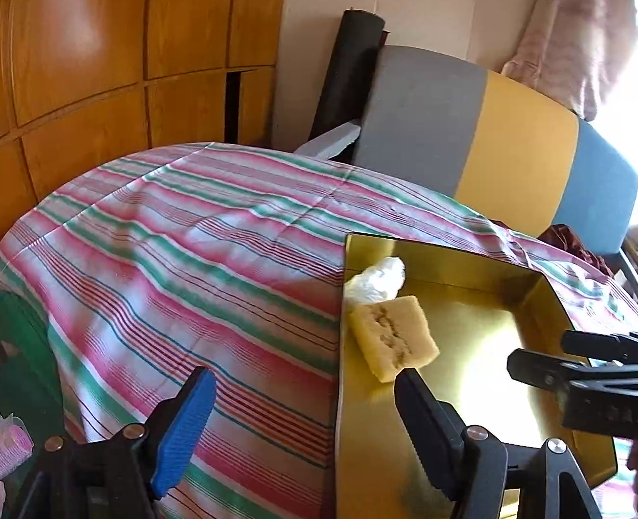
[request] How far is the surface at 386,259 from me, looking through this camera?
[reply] ~11.8 in
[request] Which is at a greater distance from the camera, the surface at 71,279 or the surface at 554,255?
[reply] the surface at 554,255
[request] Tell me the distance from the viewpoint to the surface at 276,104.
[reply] ~51.0 in
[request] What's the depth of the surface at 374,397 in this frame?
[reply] ~8.6 in
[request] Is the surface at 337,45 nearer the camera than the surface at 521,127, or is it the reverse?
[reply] the surface at 521,127
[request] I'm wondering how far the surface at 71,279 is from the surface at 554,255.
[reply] ~32.5 in
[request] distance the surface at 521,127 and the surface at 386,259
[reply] ~34.6 in
